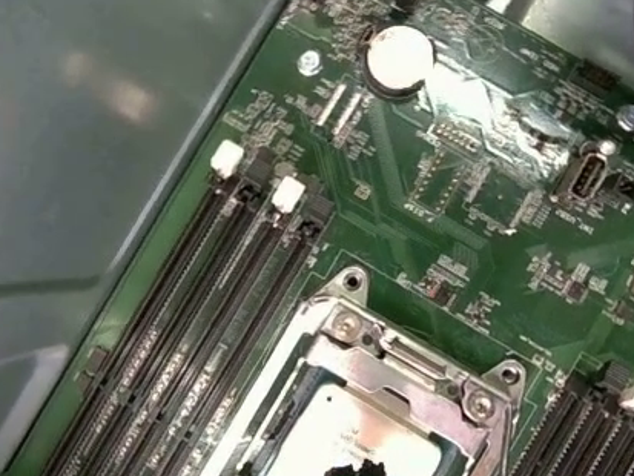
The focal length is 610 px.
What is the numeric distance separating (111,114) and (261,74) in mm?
71

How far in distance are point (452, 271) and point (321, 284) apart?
4.0 cm

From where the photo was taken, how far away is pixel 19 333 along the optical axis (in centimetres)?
14.8

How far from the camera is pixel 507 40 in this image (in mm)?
190

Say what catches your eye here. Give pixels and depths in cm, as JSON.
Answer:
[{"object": "case wall", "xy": [5, 88], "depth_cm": 9.3}, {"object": "cpu cover", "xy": [432, 389], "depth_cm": 18.1}]

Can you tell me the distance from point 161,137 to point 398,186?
2.85 inches

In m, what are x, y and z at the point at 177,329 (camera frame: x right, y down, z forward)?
(-0.043, 0.028, 0.188)

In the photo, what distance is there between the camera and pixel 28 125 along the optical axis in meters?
0.104

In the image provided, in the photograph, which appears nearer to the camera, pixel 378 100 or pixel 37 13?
pixel 37 13

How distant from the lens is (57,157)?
0.120 metres

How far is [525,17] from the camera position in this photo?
20.5 cm

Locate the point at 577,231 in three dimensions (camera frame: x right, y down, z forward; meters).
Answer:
(0.080, -0.002, 0.188)

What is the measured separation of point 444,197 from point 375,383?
6.0 centimetres

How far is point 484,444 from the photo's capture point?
7.13 inches

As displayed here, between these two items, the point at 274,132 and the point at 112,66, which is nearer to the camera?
the point at 112,66

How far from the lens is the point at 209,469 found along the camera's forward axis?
0.187 metres

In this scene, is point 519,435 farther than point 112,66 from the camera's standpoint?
Yes

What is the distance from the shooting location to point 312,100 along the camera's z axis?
0.627ft
